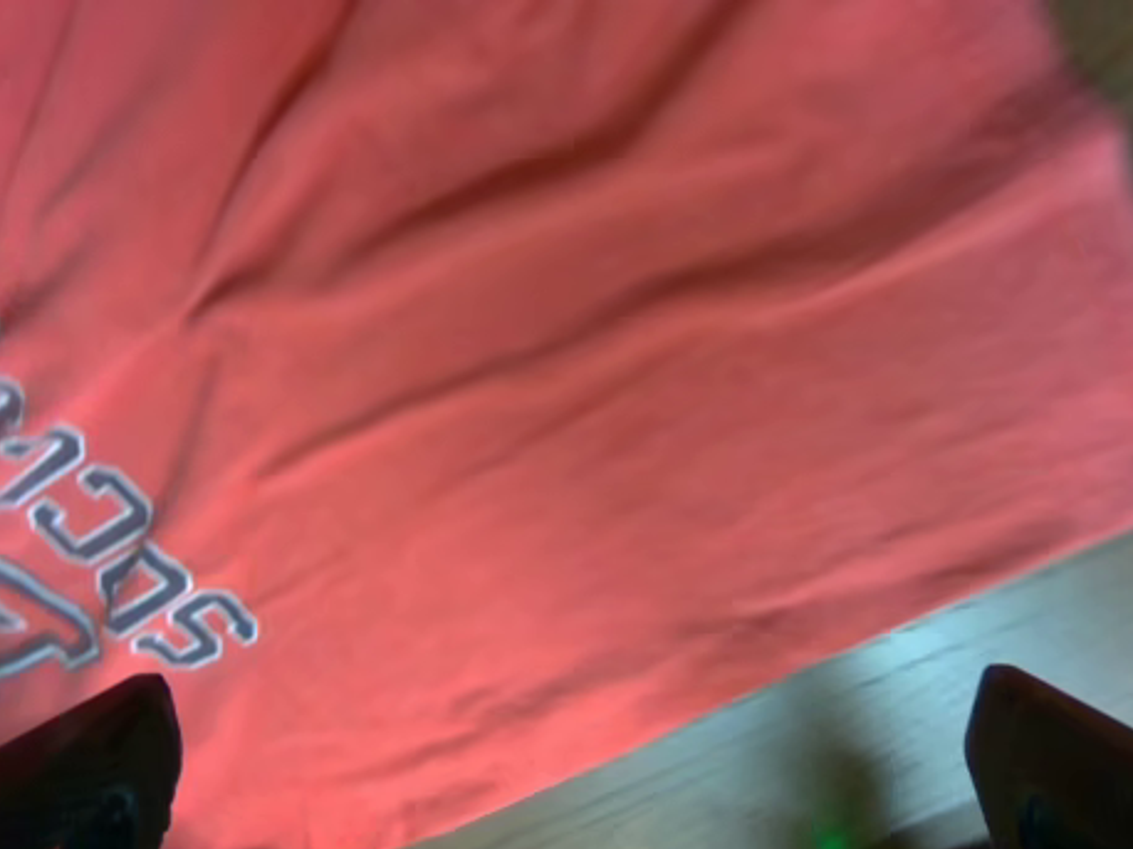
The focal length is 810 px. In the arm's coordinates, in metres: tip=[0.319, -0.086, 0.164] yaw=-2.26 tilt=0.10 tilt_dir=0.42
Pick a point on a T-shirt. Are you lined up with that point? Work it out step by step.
T-shirt: pixel (439, 370)
Where the gripper would land: (619, 346)
Offset right in the picture ≈ -0.060 m
Offset up in the picture ≈ -0.009 m
Picture right, in the arm's axes = (cos(yaw), sin(yaw)) = (cos(-2.26), sin(-2.26)) = (-0.636, -0.772)
Picture up, in the arm's axes = (-sin(yaw), cos(yaw)) = (0.772, -0.636)
Move = offset right × picture right + offset up × picture up = -0.060 × (-0.636, -0.772) + (-0.009) × (0.772, -0.636) = (0.031, 0.052) m
Target = tip + move = (0.319, -0.086) + (0.031, 0.052) = (0.350, -0.034) m
Distance to move = √(0.031² + 0.052²) = 0.061 m
Lined up (within 0.02 m)? 0.061 ≥ 0.02, so no
